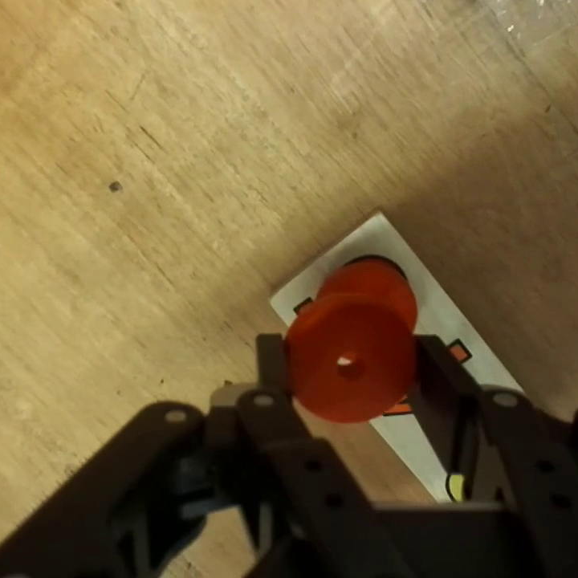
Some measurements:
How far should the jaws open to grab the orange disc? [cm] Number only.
3.5
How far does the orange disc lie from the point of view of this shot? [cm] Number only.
15.6
